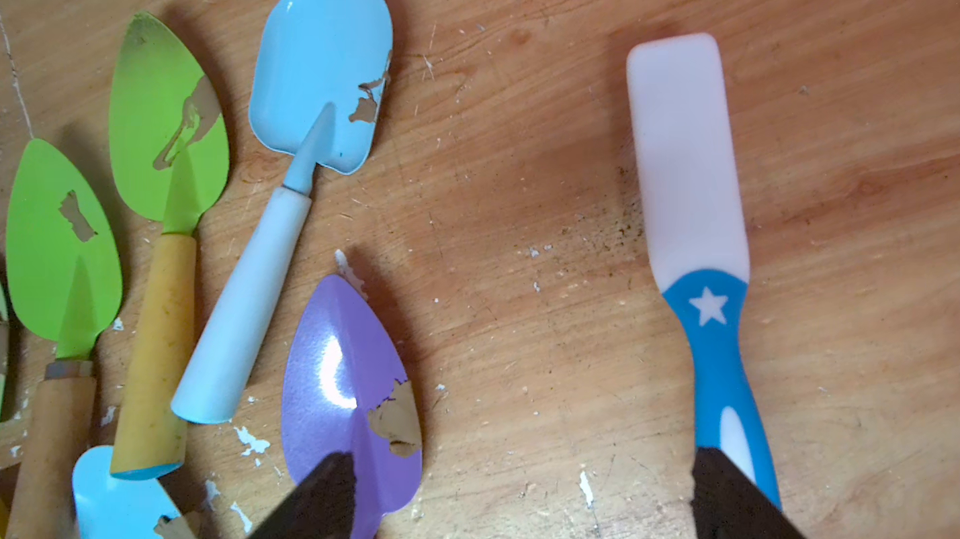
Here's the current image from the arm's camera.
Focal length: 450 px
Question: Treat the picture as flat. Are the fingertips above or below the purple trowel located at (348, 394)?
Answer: In the picture, the fingertips are below the purple trowel located at (348, 394).

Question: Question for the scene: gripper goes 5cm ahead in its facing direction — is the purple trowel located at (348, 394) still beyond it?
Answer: Yep

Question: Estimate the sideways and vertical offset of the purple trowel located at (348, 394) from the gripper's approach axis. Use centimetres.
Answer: Move 8.4cm to the left and 7.4cm down.

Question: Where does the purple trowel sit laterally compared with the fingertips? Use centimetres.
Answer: Roughly 8.4cm to the left.

